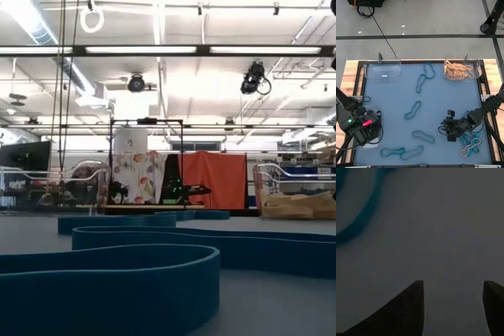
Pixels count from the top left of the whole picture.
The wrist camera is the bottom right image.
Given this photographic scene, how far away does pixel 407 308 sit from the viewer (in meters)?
0.07

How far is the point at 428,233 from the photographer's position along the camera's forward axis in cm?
16.1

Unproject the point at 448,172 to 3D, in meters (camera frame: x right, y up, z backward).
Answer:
(0.024, 0.067, -0.181)

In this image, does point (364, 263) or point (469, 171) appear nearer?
point (364, 263)

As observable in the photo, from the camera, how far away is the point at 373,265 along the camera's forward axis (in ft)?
0.50

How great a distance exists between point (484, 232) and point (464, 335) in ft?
0.24

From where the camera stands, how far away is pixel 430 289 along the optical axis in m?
0.14

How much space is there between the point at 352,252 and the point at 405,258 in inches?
1.50

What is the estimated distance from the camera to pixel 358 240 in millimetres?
161

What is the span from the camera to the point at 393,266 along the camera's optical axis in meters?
0.15

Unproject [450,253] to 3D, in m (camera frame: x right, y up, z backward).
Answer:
(0.022, -0.001, -0.154)

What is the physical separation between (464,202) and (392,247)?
0.07m

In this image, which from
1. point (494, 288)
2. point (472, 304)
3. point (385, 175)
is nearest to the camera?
point (494, 288)

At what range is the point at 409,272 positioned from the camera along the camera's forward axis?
0.492ft

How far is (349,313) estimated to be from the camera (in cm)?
14.2

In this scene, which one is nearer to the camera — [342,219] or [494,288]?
[494,288]

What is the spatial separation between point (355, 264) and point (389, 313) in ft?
0.30

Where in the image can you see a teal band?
(348, 195)
